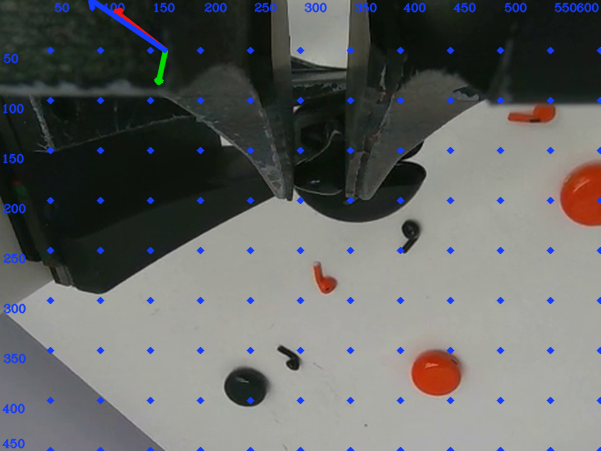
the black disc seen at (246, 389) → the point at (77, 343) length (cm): 22
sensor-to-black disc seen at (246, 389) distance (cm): 56
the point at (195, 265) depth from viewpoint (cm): 51
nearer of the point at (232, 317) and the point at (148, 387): point at (232, 317)
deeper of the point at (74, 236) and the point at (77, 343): point at (77, 343)
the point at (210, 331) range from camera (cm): 55
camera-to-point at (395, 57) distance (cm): 7
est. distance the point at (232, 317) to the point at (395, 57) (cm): 49
